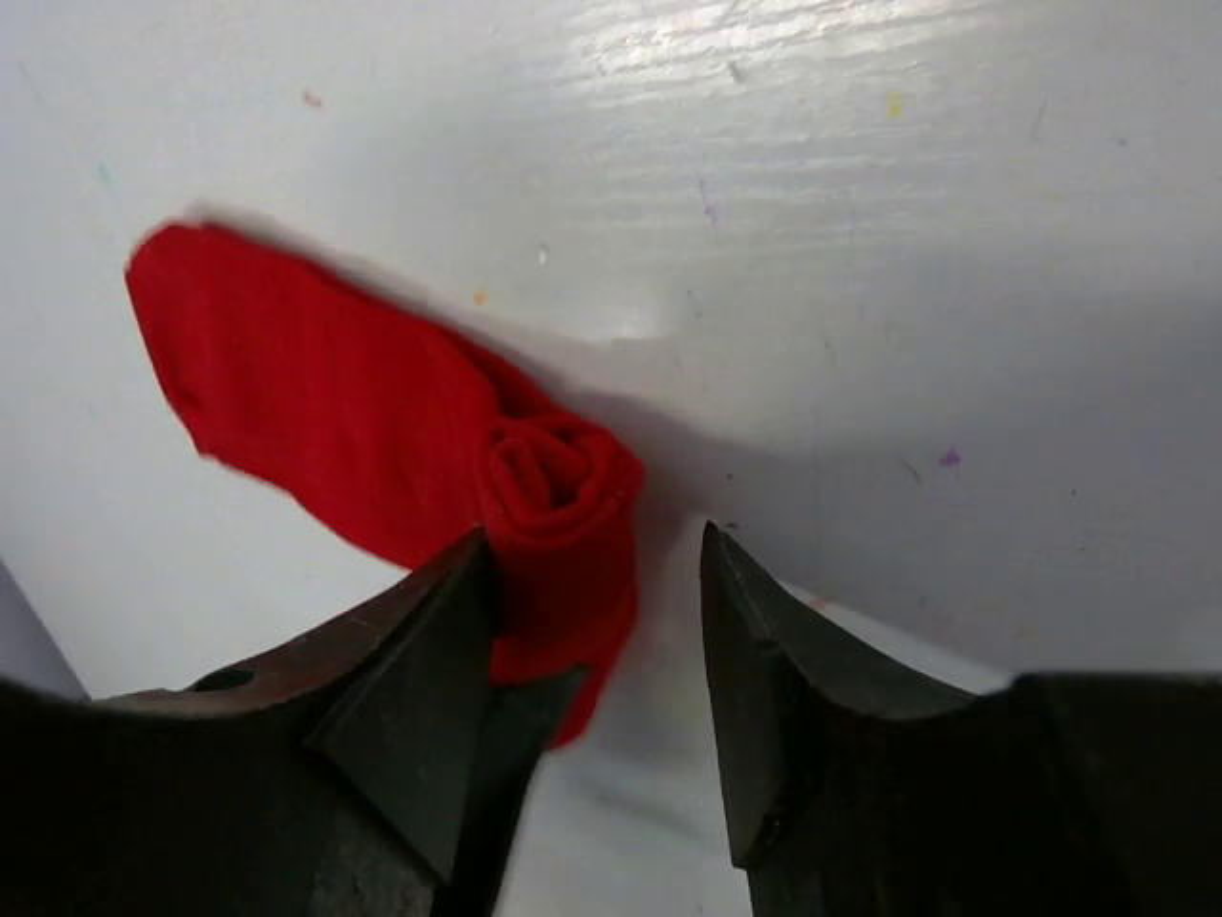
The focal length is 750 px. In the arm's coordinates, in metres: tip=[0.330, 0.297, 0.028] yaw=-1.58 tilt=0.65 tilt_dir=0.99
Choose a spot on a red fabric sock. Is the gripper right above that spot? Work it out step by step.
Red fabric sock: pixel (401, 430)
Where the gripper would land: (599, 547)
Error right in the image ~ -0.062 m
Error up in the image ~ 0.004 m
Image right, in the arm's axes = (cos(yaw), sin(yaw)) = (cos(-1.58), sin(-1.58)) = (-0.009, -1.000)
Image up, in the arm's axes = (-sin(yaw), cos(yaw)) = (1.000, -0.009)
Move = error right * image right + error up * image up = -0.062 * (-0.009, -1.000) + 0.004 * (1.000, -0.009) = (0.005, 0.062) m
Target = tip + move = (0.330, 0.297) + (0.005, 0.062) = (0.335, 0.359) m
Length of the move = sqrt(0.005**2 + 0.062**2) = 0.062 m
Lined up (within 0.02 m)? 0.062 >= 0.02, so no
